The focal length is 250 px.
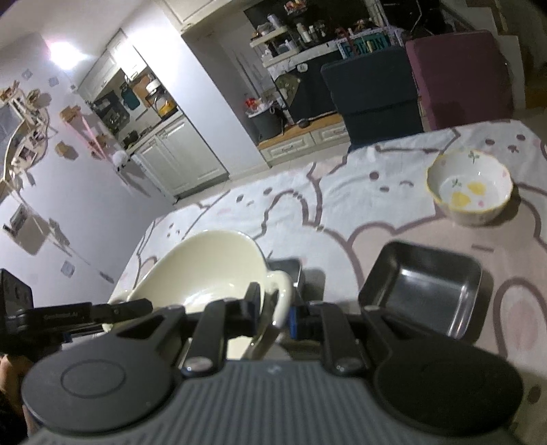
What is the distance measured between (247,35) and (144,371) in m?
2.586

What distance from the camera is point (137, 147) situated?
2520 millimetres

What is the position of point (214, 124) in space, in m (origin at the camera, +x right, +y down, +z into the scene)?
(-0.548, -0.987, 2.146)

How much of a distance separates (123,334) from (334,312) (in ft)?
0.239

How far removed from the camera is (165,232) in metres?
0.778

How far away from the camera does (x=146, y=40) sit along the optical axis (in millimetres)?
1515

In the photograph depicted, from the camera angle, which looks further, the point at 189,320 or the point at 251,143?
the point at 251,143

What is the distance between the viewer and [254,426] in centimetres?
3.7

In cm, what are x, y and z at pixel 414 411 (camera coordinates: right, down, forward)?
(2.8, 3.6, 3.6)

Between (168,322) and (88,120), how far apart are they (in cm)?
136.0

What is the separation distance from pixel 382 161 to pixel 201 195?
2558mm

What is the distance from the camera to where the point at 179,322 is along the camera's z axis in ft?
0.260

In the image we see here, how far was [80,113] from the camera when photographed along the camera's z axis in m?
0.867

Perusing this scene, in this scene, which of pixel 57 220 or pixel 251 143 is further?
pixel 251 143

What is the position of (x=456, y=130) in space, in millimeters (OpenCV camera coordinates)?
(405, -225, 425)

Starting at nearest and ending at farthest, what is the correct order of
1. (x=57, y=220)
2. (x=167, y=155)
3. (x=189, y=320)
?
(x=189, y=320) → (x=57, y=220) → (x=167, y=155)

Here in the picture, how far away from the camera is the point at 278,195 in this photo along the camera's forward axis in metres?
0.585

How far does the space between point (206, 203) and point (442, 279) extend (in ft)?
2.179

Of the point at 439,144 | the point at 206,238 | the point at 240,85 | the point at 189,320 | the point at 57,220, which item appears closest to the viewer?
the point at 189,320

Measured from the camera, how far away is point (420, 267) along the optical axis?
0.959ft

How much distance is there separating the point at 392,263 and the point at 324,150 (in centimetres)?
198.8

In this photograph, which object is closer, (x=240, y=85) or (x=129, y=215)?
(x=129, y=215)

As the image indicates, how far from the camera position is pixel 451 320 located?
237mm
